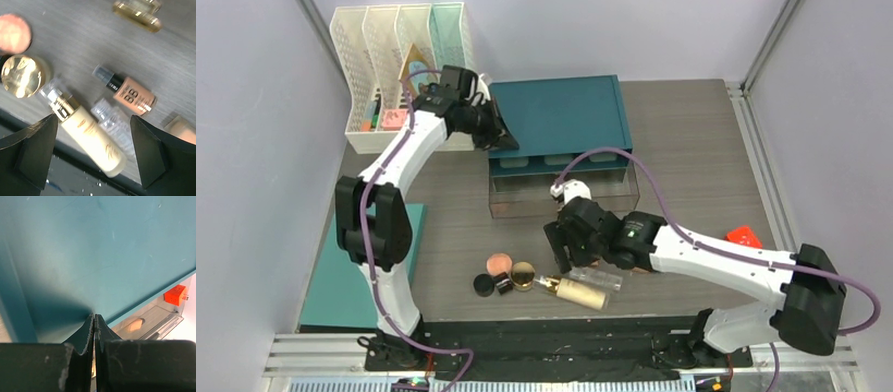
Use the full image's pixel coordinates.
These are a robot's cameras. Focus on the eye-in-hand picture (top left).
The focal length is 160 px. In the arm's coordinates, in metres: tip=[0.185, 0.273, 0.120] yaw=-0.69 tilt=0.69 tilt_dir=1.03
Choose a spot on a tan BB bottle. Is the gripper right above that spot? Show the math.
Tan BB bottle: pixel (129, 92)
Spot straight below the gripper: (101, 98)
Error right in the picture: about 0.039 m
Error up in the picture: about 0.013 m
Picture right, in the arm's axes = (cos(yaw), sin(yaw)) = (cos(-0.69), sin(-0.69)) = (0.771, -0.637)
Picture up, in the arm's axes = (-sin(yaw), cos(yaw)) = (0.637, 0.771)
Move = error right * picture right + error up * picture up = 0.039 * (0.771, -0.637) + 0.013 * (0.637, 0.771) = (0.038, -0.015) m
New position = tip + move = (0.185, 0.273) + (0.038, -0.015) = (0.223, 0.258) m
Length of the move = sqrt(0.038^2 + (-0.015)^2) = 0.041 m
Lined up (within 0.02 m)? 0.041 >= 0.02, so no
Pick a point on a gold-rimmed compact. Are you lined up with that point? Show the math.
Gold-rimmed compact: pixel (21, 75)
Spot straight below the gripper: (101, 98)
Error right in the picture: about -0.104 m
Error up in the picture: about 0.035 m
Picture right, in the arm's axes = (cos(yaw), sin(yaw)) = (cos(-0.69), sin(-0.69)) = (0.771, -0.637)
Picture up, in the arm's axes = (-sin(yaw), cos(yaw)) = (0.637, 0.771)
Move = error right * picture right + error up * picture up = -0.104 * (0.771, -0.637) + 0.035 * (0.637, 0.771) = (-0.058, 0.093) m
New position = tip + move = (0.185, 0.273) + (-0.058, 0.093) = (0.127, 0.366) m
Length of the move = sqrt((-0.058)^2 + 0.093^2) = 0.110 m
Lined up (within 0.02 m)? 0.110 >= 0.02, so no
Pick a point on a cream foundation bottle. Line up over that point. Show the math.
Cream foundation bottle: pixel (92, 142)
Spot straight below the gripper: (101, 98)
Error right in the picture: about -0.012 m
Error up in the picture: about -0.063 m
Picture right, in the arm's axes = (cos(yaw), sin(yaw)) = (cos(-0.69), sin(-0.69)) = (0.771, -0.637)
Picture up, in the arm's axes = (-sin(yaw), cos(yaw)) = (0.637, 0.771)
Move = error right * picture right + error up * picture up = -0.012 * (0.771, -0.637) + (-0.063) * (0.637, 0.771) = (-0.049, -0.041) m
New position = tip + move = (0.185, 0.273) + (-0.049, -0.041) = (0.136, 0.232) m
Length of the move = sqrt((-0.049)^2 + (-0.041)^2) = 0.064 m
Lined up to begin with (within 0.02 m)? 0.064 >= 0.02, so no
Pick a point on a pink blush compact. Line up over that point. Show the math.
Pink blush compact: pixel (11, 33)
Spot straight below the gripper: (101, 98)
Error right in the picture: about -0.135 m
Error up in the picture: about 0.094 m
Picture right, in the arm's axes = (cos(yaw), sin(yaw)) = (cos(-0.69), sin(-0.69)) = (0.771, -0.637)
Picture up, in the arm's axes = (-sin(yaw), cos(yaw)) = (0.637, 0.771)
Move = error right * picture right + error up * picture up = -0.135 * (0.771, -0.637) + 0.094 * (0.637, 0.771) = (-0.044, 0.158) m
New position = tip + move = (0.185, 0.273) + (-0.044, 0.158) = (0.141, 0.431) m
Length of the move = sqrt((-0.044)^2 + 0.158^2) = 0.164 m
Lined up to begin with (within 0.02 m)? 0.164 >= 0.02, so no
